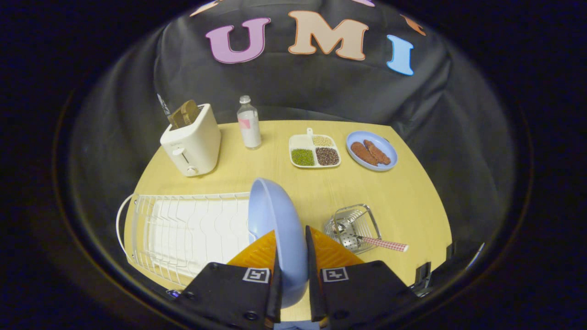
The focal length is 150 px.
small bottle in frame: yes
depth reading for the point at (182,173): 360mm
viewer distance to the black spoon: can't see any black spoon
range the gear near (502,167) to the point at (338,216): can't see any gear
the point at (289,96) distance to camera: 679mm
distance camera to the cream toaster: 307mm
